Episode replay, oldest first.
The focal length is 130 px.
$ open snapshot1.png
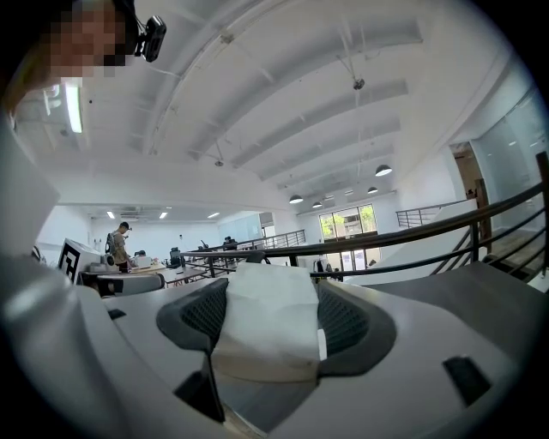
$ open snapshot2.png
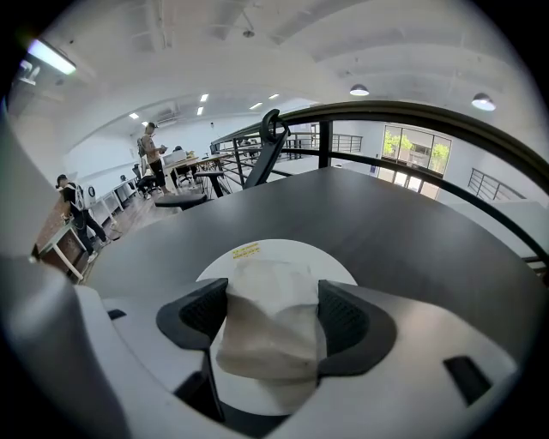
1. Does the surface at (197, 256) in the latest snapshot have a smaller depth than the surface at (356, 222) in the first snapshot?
Yep
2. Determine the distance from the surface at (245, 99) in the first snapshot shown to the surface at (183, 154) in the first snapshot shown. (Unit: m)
About 2.35 m
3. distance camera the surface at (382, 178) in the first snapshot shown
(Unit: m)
About 4.96 m
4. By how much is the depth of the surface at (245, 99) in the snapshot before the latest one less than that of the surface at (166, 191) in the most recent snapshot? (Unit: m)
0.69 m
